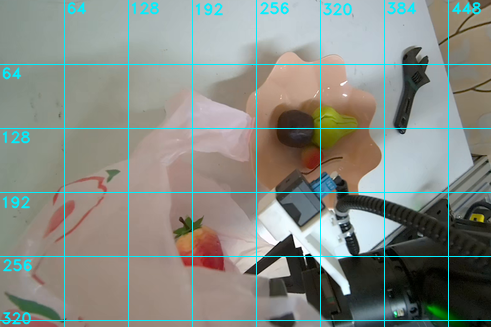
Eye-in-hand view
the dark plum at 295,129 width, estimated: 6.4 centimetres
